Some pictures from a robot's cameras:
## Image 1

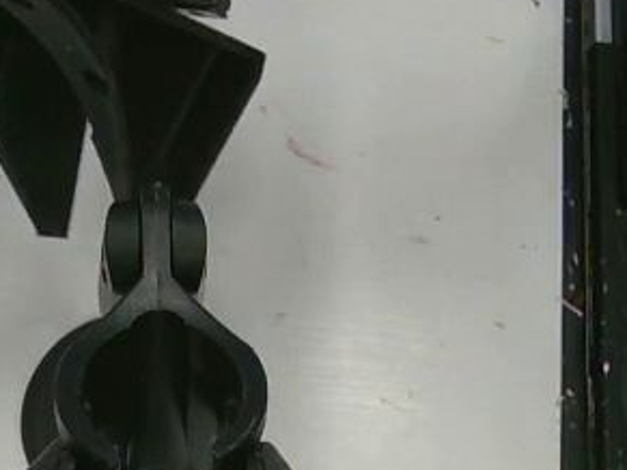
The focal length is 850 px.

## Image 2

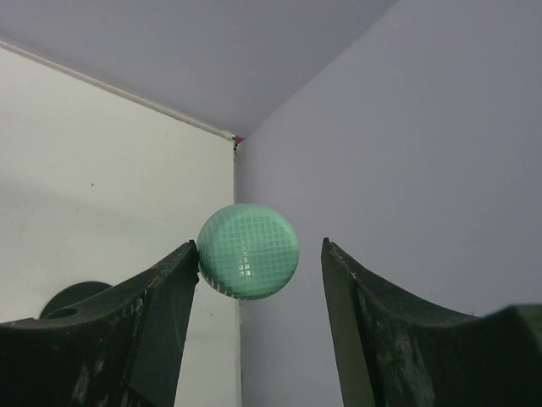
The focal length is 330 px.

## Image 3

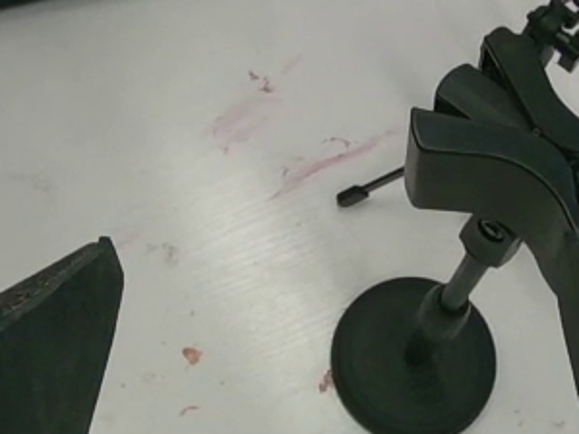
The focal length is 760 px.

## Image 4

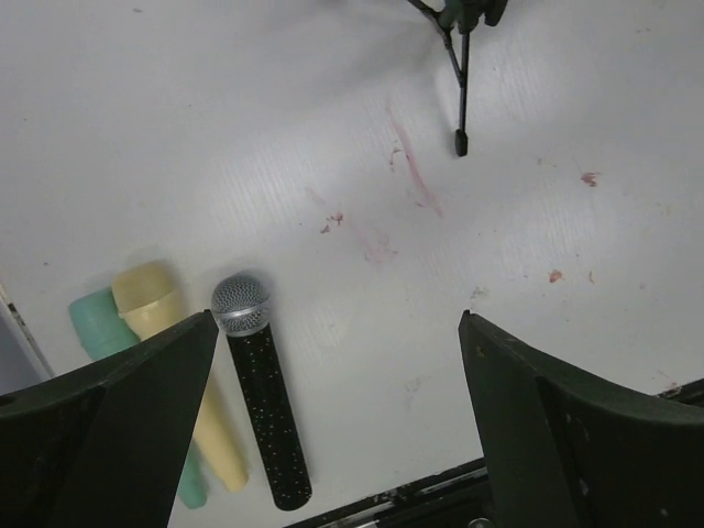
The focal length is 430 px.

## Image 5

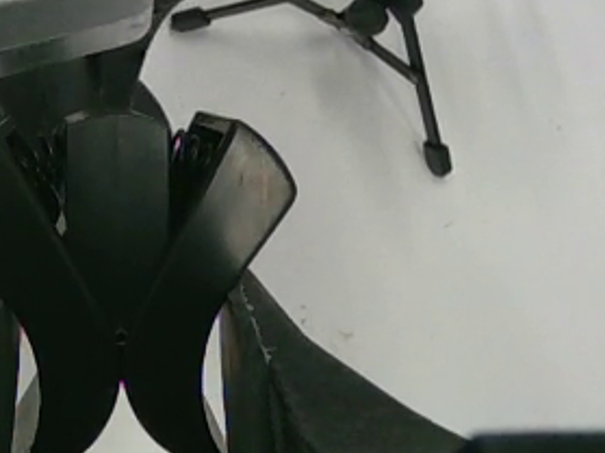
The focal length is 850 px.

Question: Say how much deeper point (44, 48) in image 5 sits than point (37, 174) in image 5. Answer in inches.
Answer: 1.5 in

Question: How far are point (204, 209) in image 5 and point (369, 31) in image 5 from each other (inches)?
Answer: 13.7 in

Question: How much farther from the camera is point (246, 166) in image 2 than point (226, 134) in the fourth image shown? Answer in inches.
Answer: 15.3 in

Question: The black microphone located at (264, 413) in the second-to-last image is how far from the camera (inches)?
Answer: 15.2 in

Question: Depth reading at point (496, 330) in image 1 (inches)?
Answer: 19.3 in

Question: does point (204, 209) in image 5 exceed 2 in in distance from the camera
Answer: yes

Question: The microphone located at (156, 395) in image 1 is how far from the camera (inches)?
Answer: 5.9 in

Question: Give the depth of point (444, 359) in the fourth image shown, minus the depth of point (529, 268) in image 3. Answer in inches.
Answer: -4.5 in

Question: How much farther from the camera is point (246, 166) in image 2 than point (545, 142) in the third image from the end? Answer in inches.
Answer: 21.5 in

